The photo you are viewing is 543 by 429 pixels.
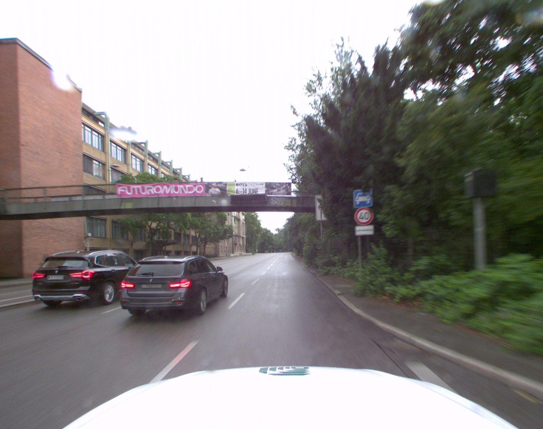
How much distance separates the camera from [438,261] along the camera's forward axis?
306 inches

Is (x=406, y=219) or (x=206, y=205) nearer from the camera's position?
(x=406, y=219)

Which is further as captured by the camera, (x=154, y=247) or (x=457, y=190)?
(x=154, y=247)

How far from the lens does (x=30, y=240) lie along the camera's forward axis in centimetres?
2609

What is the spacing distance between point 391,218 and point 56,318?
30.7 ft

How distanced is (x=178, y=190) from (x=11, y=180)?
1520 centimetres

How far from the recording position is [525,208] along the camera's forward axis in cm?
704

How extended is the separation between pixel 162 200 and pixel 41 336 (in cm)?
1655

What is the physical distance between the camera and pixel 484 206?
751cm

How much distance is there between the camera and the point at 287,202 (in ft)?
72.1

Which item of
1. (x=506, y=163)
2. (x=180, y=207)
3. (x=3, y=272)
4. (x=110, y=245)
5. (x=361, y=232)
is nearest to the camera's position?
(x=506, y=163)

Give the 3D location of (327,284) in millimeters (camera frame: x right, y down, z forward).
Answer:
(2342, 2861, 12372)

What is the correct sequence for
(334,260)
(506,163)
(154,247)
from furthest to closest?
(154,247), (334,260), (506,163)

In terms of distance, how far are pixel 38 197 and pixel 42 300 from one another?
20605 mm

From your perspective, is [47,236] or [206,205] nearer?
[206,205]

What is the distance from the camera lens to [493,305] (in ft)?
17.7

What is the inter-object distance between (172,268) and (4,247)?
27.2m

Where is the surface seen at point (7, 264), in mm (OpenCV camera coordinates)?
(-21249, 4055, 25069)

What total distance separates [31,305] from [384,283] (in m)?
9.87

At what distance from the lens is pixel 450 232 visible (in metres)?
9.18

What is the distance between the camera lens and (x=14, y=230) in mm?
25357

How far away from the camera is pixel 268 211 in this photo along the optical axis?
2427 cm

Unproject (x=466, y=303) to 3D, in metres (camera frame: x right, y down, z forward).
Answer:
(3.74, 1.69, 5.60)
